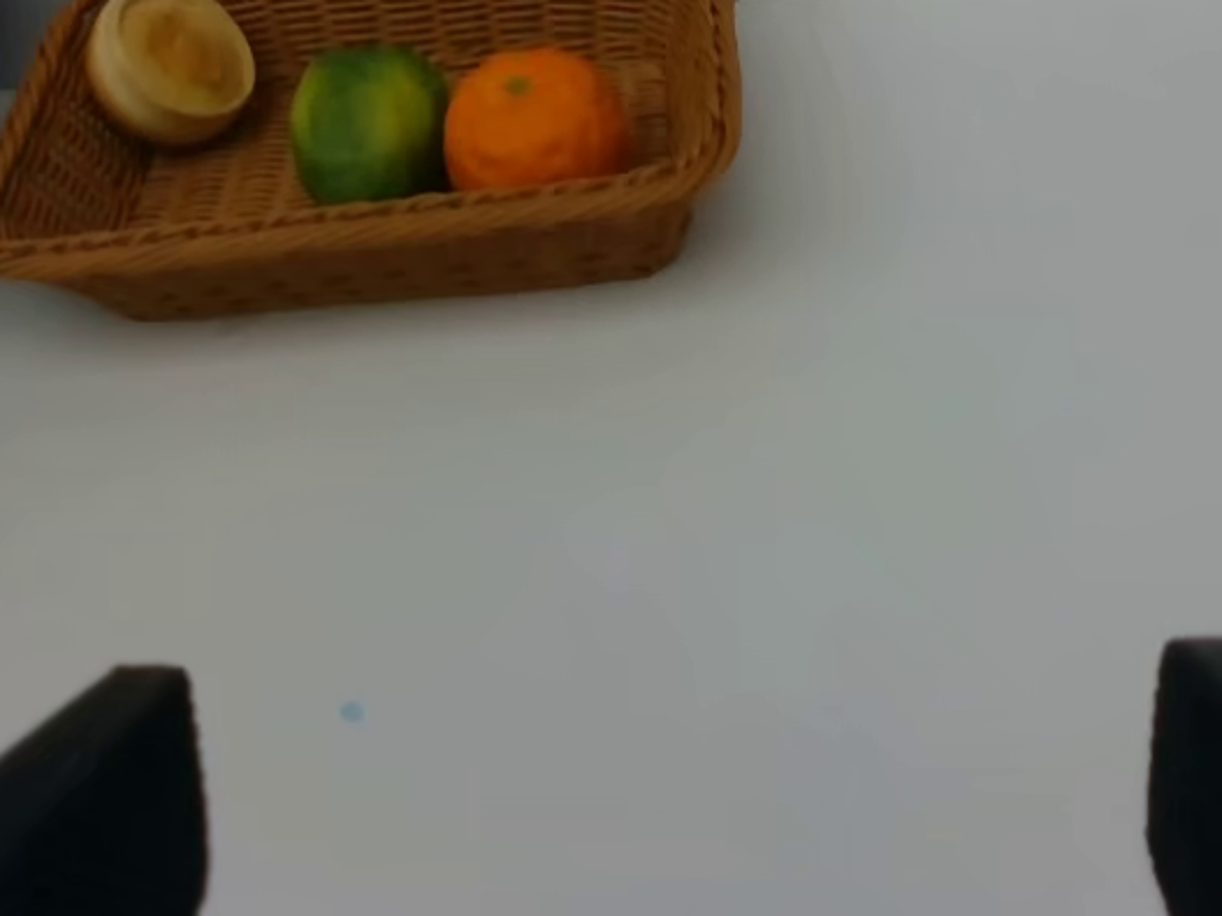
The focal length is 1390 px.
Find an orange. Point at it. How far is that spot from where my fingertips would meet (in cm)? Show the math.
Where the fingertips would meet: pixel (678, 726), depth: about 12.0 cm
Orange: pixel (539, 117), depth: about 52.5 cm
Forward = object depth - fingertip depth = 52.5 - 12.0 = 40.5 cm
Right of the fingertips: about -3.7 cm
Down from the fingertips: about -12.5 cm
Total distance = sqrt(forward^2 + right^2 + down^2) = sqrt(40.5^2 + (-3.7)^2 + (-12.5)^2) = 42.5 cm
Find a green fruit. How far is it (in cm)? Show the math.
Pixel: (367, 114)
Edge pixels: (291, 125), (444, 125)
Apparent span = 444 - 291 = 153 px
Actual span: about 6.0 cm
Distance from the camera = focal length * actual span / apparent span = 1390 * 6.0 / 153 = 54.5 cm
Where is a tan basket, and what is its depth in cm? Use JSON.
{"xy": [156, 233], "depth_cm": 51.4}
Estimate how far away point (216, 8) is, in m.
0.625
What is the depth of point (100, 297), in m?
0.551
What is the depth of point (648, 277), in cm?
55.6
